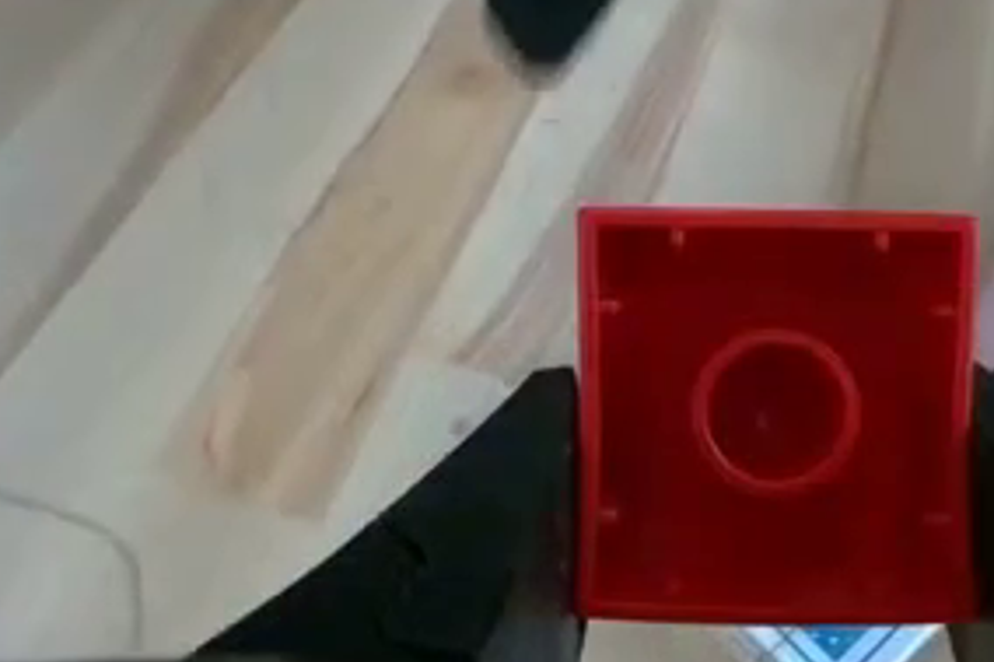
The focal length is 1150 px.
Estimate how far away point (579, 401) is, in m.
0.096
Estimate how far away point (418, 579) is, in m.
0.067
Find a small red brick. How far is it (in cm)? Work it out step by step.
Location: (771, 415)
Edge pixels: (777, 211), (777, 621)
Apparent size = 621 - 211 = 410 px
Real size ≈ 3.3 cm
Depth = focal length · real size / apparent size = 1150 · 3.3 / 410 = 9.3 cm
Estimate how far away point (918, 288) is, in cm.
9.3
